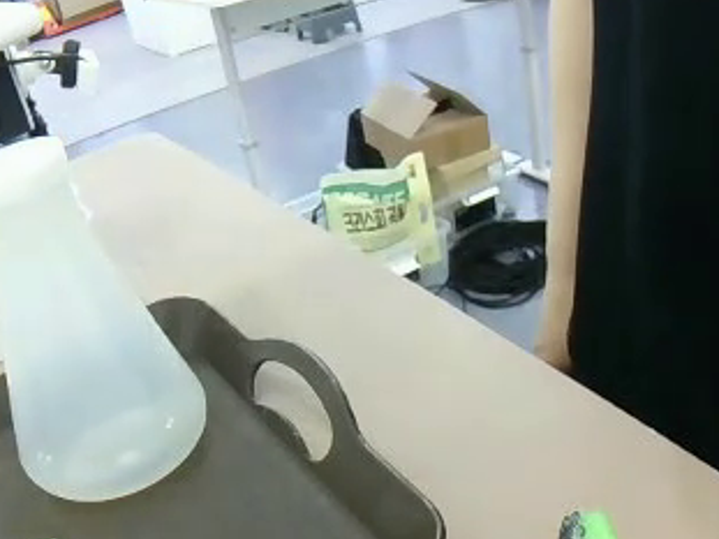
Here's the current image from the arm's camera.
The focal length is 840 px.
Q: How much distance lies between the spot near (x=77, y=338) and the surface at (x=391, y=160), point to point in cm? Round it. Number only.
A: 207
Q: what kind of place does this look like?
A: it looks like an indoor workspace or lab with tables and stuff stored on the floor.
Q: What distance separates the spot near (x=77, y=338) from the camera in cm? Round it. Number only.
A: 37
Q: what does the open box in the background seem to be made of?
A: brown cardboard
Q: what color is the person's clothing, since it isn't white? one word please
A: black
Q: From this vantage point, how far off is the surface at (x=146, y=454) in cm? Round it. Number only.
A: 39
